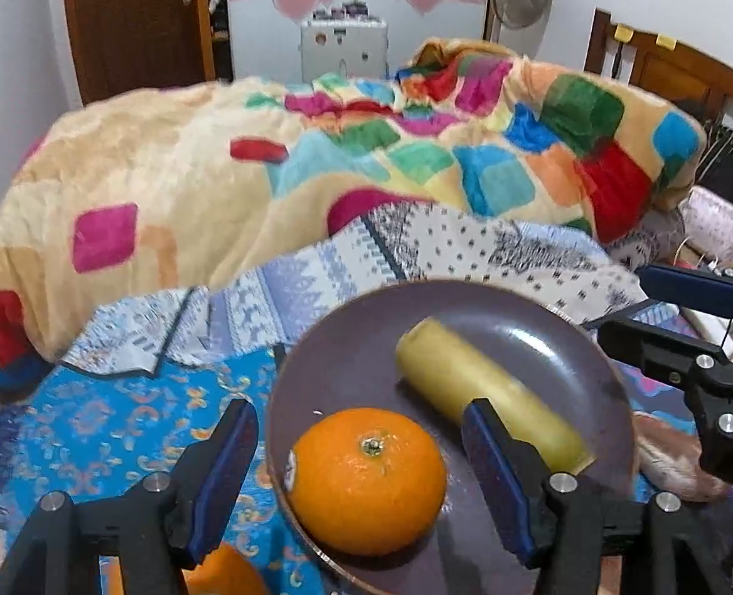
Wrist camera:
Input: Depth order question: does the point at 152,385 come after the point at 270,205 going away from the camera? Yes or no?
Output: No.
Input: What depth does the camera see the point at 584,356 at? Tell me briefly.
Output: Close to 8.0 inches.
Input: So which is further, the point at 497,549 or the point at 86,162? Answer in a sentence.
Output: The point at 86,162 is more distant.
